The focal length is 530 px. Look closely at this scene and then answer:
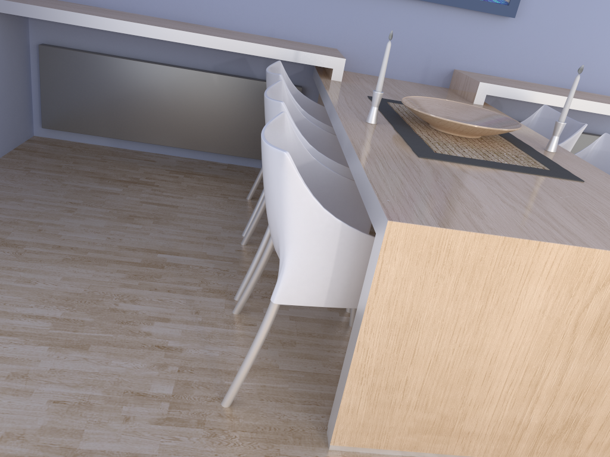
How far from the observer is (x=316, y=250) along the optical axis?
1.39 m

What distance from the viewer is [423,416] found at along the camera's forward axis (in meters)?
1.45

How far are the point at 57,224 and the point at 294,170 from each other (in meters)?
1.56

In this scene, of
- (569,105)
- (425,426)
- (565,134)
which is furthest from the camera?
(565,134)

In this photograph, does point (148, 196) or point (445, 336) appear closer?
point (445, 336)

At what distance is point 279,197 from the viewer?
1.37 meters

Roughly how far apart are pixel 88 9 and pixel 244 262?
5.59 ft

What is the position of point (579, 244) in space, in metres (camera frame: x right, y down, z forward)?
(0.65, 0.04, 1.26)

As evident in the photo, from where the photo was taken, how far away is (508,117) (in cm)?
226

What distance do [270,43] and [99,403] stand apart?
2.12m

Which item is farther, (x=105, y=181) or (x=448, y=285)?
(x=105, y=181)

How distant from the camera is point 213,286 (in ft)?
7.05

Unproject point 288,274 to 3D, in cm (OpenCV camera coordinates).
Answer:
(-4, 12, 142)

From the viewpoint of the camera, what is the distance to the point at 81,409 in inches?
57.9

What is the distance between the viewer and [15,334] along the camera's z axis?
5.57 feet

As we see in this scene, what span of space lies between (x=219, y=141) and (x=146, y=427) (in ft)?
7.34

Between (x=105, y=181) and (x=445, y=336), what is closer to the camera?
(x=445, y=336)

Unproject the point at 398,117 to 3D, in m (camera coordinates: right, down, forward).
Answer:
(0.40, -0.47, 2.25)

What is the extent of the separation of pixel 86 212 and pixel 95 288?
686mm

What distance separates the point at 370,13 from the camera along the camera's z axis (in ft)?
10.5

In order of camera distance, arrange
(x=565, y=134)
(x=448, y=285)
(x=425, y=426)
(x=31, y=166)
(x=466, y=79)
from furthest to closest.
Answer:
1. (x=466, y=79)
2. (x=31, y=166)
3. (x=565, y=134)
4. (x=425, y=426)
5. (x=448, y=285)

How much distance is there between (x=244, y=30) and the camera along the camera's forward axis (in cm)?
319

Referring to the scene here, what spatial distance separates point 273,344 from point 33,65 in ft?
8.11
